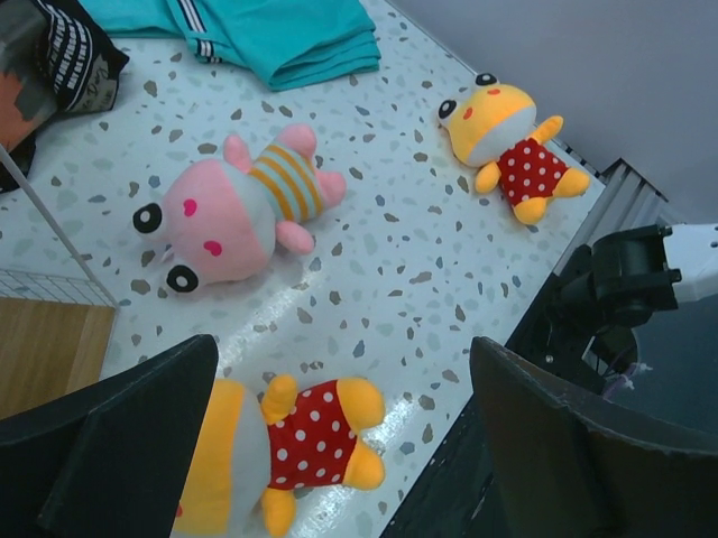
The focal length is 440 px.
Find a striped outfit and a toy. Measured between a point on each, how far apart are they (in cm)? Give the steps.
Striped outfit: pixel (285, 174), depth ≈ 43.1 cm
Toy: pixel (497, 140), depth ≈ 54.5 cm
Difference in the image plane ≈ 25.3 cm
Depth difference = 54.5 − 43.1 = 11.4 cm
Distance = √(difference in the image plane² + depth difference²) = √(25.3² + 11.4²) = 27.7 cm
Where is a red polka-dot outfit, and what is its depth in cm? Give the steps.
Location: (312, 443)
Edge pixels: (305, 391), (315, 486)
Size in the image = √((315 − 305)² + (486 − 391)²) = 96 px
True size ≈ 7.5 cm
Distance = focal length × true size ÷ size in the image = 440 × 7.5 ÷ 96 = 34.4 cm
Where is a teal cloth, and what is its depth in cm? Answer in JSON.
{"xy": [297, 44], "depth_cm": 54.6}
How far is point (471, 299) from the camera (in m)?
0.51
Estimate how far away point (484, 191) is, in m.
0.57
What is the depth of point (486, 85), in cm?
56.7
